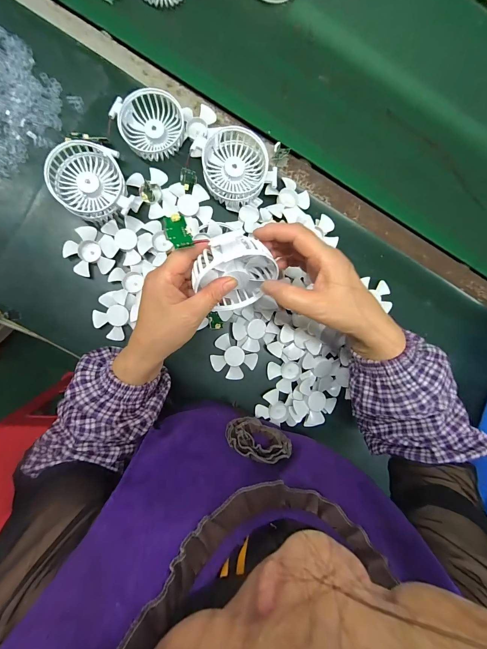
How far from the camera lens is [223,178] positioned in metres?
0.408

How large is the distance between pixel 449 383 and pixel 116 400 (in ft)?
1.146

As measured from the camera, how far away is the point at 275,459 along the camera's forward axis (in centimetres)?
28.6

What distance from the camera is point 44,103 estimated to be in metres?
0.403

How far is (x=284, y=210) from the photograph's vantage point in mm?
423

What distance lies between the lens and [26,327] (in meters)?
0.412

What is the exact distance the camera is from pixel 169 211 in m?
0.420

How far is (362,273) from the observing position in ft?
1.532

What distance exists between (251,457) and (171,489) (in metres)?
0.085

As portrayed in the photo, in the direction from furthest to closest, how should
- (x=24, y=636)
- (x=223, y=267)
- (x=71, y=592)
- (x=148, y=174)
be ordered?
(x=148, y=174) → (x=223, y=267) → (x=71, y=592) → (x=24, y=636)

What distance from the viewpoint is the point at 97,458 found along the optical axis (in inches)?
12.04

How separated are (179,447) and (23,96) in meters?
0.524

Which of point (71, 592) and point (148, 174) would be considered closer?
point (71, 592)

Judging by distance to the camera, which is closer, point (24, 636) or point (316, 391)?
point (24, 636)

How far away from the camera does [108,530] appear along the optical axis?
0.628 ft

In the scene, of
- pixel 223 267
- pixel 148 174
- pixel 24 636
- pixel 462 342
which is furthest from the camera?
pixel 462 342

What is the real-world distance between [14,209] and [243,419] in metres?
0.440

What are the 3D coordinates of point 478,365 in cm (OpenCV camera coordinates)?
(41.4, 7.3, 49.8)

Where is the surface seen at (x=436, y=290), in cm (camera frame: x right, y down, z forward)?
(31.9, -5.6, 47.0)

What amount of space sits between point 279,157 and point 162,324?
33.8 centimetres

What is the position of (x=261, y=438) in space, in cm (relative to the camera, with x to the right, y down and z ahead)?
(2.0, 13.1, 32.2)

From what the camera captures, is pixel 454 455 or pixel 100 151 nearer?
pixel 454 455

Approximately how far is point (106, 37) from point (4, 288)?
0.404 m
